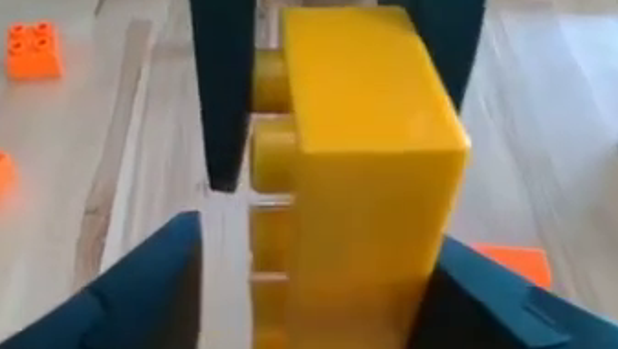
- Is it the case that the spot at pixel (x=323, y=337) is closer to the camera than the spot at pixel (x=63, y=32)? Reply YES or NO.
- YES.
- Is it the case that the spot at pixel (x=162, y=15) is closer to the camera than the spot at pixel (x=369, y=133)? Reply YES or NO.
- NO.
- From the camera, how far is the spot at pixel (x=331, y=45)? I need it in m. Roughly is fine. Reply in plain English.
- Somewhere near 0.08 meters.
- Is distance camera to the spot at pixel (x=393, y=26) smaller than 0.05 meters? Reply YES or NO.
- NO.
